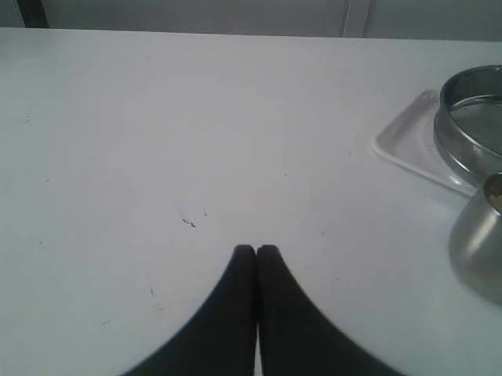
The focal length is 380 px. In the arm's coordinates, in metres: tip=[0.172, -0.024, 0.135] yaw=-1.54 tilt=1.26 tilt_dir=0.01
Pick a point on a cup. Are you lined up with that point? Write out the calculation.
Cup: pixel (478, 242)
Where the gripper would land if lowered vertically: below the picture
Offset right in the picture ≈ 0.167 m
Offset up in the picture ≈ 0.110 m
Picture right, in the arm's axes = (cos(yaw), sin(yaw)) = (cos(-1.54), sin(-1.54)) = (0.031, -1.000)
Picture up, in the arm's axes = (-sin(yaw), cos(yaw)) = (1.000, 0.031)
Move = offset right × picture right + offset up × picture up = 0.167 × (0.031, -1.000) + 0.110 × (1.000, 0.031) = (0.115, -0.164) m
Goal = tip + move = (0.172, -0.024) + (0.115, -0.164) = (0.287, -0.188) m
Distance to move = √(0.115² + (-0.164)²) = 0.200 m
Lined up (within 0.02 m)? 0.200 ≥ 0.02, so no
